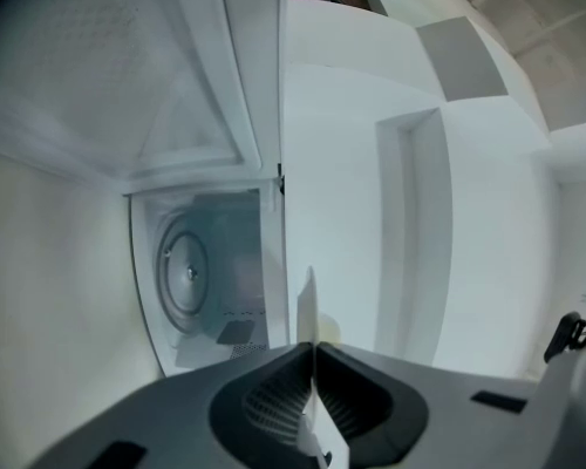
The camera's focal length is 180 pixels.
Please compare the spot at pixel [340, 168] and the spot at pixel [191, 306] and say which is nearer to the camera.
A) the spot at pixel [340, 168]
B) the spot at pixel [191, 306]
B)
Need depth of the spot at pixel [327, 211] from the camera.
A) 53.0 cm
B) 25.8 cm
A)
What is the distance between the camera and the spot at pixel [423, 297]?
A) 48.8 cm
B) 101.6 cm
A)
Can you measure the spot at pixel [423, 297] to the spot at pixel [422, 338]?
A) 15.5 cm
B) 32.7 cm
A)
